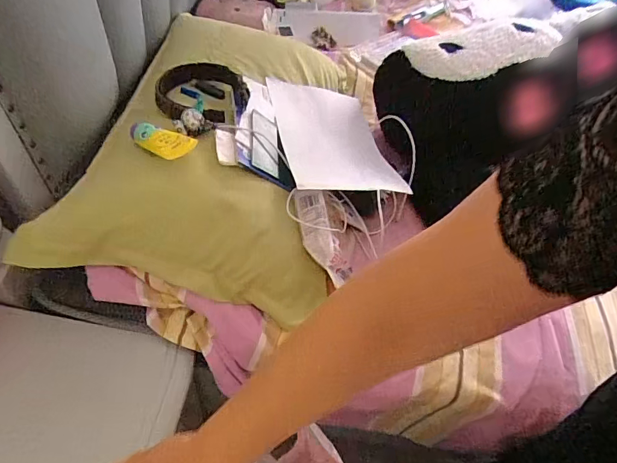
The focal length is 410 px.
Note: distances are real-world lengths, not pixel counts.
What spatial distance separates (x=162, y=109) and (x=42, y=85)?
0.26 metres

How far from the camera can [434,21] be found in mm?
1321

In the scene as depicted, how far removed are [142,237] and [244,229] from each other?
14.1cm

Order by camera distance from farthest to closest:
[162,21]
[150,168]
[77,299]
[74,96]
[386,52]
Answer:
[386,52] → [162,21] → [74,96] → [77,299] → [150,168]

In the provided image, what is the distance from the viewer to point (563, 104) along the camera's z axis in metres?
0.87

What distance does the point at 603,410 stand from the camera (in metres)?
0.56

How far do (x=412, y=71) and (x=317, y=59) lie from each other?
0.959 feet

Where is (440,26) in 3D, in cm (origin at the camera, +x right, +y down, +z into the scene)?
(40.1, -62.6, 132.2)

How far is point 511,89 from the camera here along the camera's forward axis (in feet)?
2.67

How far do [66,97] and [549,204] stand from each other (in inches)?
33.03

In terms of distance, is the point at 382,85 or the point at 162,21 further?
the point at 162,21

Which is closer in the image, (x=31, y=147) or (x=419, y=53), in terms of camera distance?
(x=31, y=147)

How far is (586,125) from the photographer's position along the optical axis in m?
0.20

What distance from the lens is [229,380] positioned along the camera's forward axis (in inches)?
24.05

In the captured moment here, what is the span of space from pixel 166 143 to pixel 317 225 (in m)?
0.24

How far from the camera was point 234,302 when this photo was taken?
0.60 meters

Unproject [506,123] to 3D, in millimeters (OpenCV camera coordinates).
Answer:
(389, -212, 852)

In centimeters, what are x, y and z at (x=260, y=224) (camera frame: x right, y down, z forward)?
(-7.2, -1.0, 60.2)

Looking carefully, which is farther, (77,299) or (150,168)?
(77,299)

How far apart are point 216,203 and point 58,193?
1.049 ft

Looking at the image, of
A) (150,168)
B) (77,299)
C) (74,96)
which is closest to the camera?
(150,168)

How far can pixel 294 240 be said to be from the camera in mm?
619

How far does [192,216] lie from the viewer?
0.56m
